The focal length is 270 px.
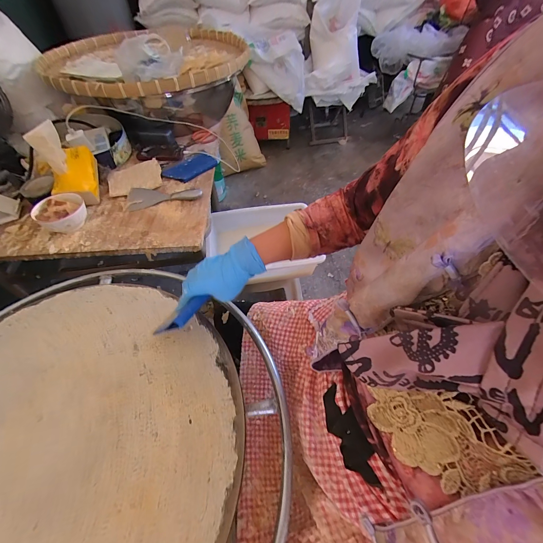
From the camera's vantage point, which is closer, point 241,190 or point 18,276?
point 18,276

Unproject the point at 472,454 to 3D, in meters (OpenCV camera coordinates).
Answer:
(0.134, 0.122, 0.181)

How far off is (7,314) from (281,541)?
0.65 meters

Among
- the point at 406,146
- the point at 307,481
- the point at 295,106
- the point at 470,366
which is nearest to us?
the point at 470,366

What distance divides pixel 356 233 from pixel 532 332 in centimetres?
30.1

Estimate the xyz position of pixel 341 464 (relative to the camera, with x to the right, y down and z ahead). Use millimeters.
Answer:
(95, 261, 366)

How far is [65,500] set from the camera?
1.184 feet

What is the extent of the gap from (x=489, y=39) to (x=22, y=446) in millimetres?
1957

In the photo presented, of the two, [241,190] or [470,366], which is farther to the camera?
[241,190]

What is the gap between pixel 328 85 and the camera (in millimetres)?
1621

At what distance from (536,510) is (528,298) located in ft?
0.37

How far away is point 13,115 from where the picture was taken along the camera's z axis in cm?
97.0

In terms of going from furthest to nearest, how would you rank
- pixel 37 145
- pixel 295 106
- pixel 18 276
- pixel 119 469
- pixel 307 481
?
pixel 295 106
pixel 18 276
pixel 37 145
pixel 307 481
pixel 119 469

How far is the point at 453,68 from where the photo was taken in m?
1.25

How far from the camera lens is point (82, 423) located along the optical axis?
0.41 meters

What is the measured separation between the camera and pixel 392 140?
2054mm

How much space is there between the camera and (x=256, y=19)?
1.40m

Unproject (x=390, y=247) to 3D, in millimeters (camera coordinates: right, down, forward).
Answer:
(112, -22, 254)

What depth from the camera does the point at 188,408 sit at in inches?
16.81

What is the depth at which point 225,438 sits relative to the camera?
399 millimetres

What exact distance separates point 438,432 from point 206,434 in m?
0.32

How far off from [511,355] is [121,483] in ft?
1.54
